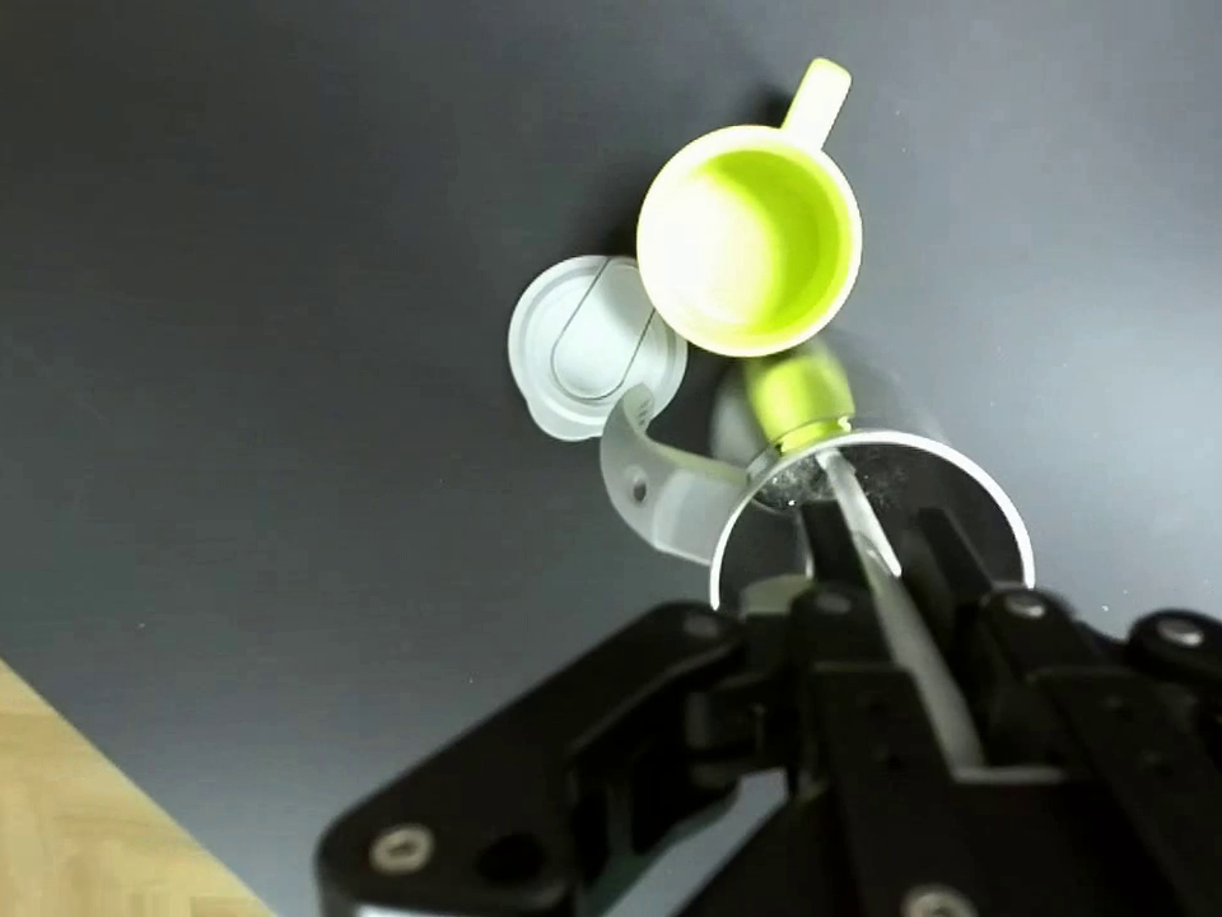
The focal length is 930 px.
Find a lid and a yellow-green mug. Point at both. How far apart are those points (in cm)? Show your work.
Lid: pixel (595, 345), depth ~ 44.9 cm
Yellow-green mug: pixel (747, 220), depth ~ 43.2 cm
Offset in the image plane ~ 9.2 cm
Depth offset = 44.9 - 43.2 = 1.7 cm
Straight-line distance = sqrt(offset in the image plane**2 + depth offset**2) = sqrt(9.2**2 + 1.7**2) = 9.4 cm
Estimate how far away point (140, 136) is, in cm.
44.0
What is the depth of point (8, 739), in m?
1.385
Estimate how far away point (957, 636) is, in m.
0.137
